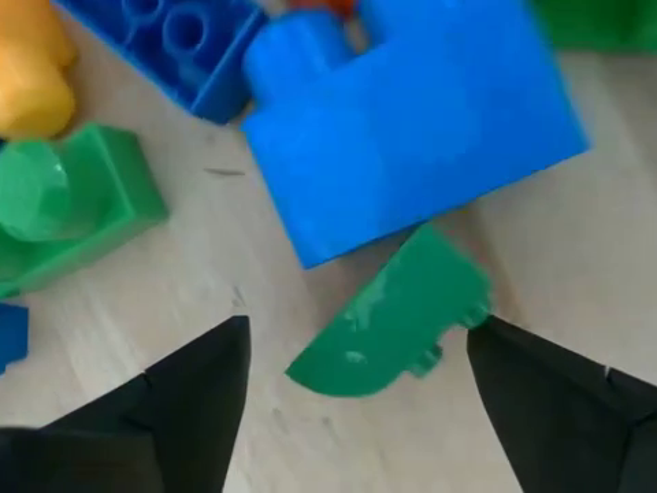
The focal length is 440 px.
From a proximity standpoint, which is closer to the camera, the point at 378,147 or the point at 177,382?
the point at 177,382

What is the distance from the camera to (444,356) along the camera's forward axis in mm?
130

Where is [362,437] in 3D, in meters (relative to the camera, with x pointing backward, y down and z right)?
(-0.137, 0.059, 0.010)

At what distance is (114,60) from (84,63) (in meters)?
0.012

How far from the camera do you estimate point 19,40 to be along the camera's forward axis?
0.412 ft

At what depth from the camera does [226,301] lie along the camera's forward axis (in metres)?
0.143

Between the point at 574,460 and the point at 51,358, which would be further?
the point at 51,358

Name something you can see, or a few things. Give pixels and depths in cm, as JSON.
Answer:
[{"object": "small green block", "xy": [388, 318], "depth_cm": 10.6}, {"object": "large blue block", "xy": [414, 130], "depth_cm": 10.0}]

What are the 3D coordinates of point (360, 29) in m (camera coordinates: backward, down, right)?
(-0.126, -0.061, 0.009)

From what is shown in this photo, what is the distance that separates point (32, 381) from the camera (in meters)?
0.162

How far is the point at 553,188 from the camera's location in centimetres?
12.1

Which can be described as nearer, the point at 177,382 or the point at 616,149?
the point at 177,382

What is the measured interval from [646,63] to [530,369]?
0.290ft

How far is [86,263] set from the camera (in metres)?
0.150

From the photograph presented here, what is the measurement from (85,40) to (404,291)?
0.442ft

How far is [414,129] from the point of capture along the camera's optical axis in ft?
0.326

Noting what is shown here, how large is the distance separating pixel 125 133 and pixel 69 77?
0.034m

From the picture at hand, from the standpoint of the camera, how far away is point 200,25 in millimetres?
119
